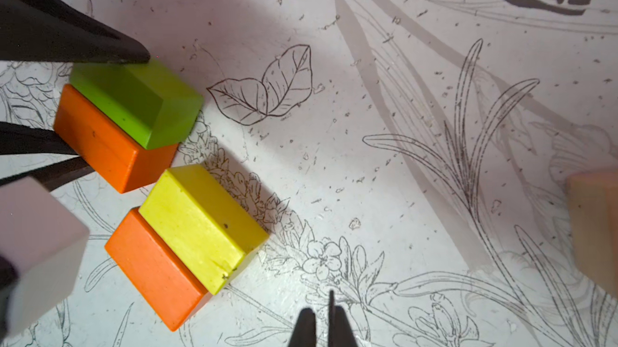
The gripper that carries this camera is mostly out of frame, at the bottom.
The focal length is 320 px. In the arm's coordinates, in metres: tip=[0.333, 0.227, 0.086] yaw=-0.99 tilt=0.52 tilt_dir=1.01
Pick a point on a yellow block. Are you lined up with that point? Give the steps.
Yellow block: pixel (198, 220)
Where the gripper would land: (355, 248)
Error right in the picture ~ -0.075 m
Error up in the picture ~ 0.017 m
Picture right, in the arm's axes = (cos(yaw), sin(yaw)) = (cos(-0.99), sin(-0.99)) = (0.549, -0.836)
Picture up, in the arm's axes = (-sin(yaw), cos(yaw)) = (0.836, 0.549)
Move = error right * picture right + error up * picture up = -0.075 * (0.549, -0.836) + 0.017 * (0.836, 0.549) = (-0.027, 0.072) m
Target = tip + move = (0.333, 0.227) + (-0.027, 0.072) = (0.306, 0.299) m
Distance to move = sqrt((-0.027)**2 + 0.072**2) = 0.077 m
Lined up (within 0.02 m)? 0.077 >= 0.02, so no
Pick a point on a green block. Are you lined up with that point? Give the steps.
Green block: pixel (139, 93)
Where the gripper would land: (355, 248)
Error right in the picture ~ -0.105 m
Error up in the picture ~ 0.076 m
Picture right, in the arm's axes = (cos(yaw), sin(yaw)) = (cos(-0.99), sin(-0.99)) = (0.549, -0.836)
Picture up, in the arm's axes = (-sin(yaw), cos(yaw)) = (0.836, 0.549)
Move = error right * picture right + error up * picture up = -0.105 * (0.549, -0.836) + 0.076 * (0.836, 0.549) = (0.006, 0.130) m
Target = tip + move = (0.333, 0.227) + (0.006, 0.130) = (0.339, 0.357) m
Distance to move = sqrt(0.006**2 + 0.130**2) = 0.130 m
Lined up (within 0.02 m)? 0.130 >= 0.02, so no
